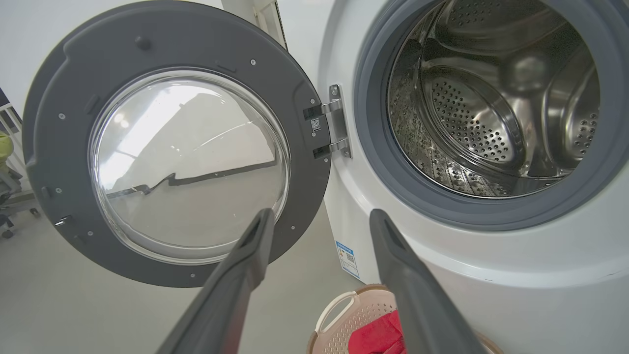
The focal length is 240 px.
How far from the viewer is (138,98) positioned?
0.308m

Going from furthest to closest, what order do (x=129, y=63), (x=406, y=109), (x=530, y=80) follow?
(x=406, y=109) > (x=530, y=80) > (x=129, y=63)

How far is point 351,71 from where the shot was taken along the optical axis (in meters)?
0.366

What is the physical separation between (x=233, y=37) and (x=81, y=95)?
202 mm

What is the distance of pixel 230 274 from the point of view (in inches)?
2.76

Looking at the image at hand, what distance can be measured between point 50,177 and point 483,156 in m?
0.787

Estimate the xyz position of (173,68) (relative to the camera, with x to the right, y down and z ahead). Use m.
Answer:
(-0.188, -0.146, 0.307)

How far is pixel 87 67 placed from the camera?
27.4 centimetres

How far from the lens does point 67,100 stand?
0.276 meters

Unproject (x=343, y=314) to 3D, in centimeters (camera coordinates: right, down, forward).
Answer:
(5.0, 24.8, 43.8)

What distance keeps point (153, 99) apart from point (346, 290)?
1.899ft

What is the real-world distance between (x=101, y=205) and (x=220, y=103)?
0.218m

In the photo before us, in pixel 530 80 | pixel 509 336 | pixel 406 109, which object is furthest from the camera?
pixel 406 109

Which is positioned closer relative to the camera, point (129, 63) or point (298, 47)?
point (129, 63)

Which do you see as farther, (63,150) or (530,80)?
(530,80)

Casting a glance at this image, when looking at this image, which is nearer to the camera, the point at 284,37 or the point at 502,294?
the point at 502,294

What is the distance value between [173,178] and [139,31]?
192mm

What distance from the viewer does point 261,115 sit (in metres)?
0.359

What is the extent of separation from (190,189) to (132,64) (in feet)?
0.591

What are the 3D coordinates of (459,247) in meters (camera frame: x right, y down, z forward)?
(0.216, 0.104, 0.362)

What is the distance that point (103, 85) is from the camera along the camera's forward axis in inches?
11.32

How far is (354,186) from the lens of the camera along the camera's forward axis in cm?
47.0

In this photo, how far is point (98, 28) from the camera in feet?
0.868
